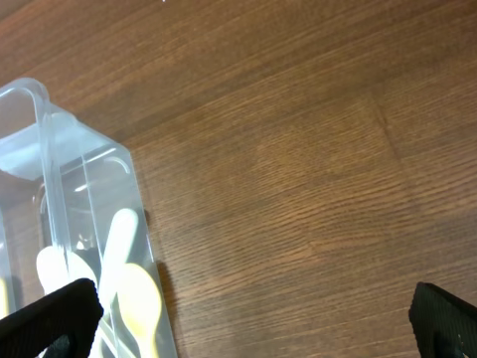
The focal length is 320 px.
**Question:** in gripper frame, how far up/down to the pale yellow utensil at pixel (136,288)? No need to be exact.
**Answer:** down 10 cm

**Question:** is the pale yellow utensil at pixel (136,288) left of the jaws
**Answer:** yes

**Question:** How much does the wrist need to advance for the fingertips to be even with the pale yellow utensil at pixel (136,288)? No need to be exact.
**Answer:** 11 cm

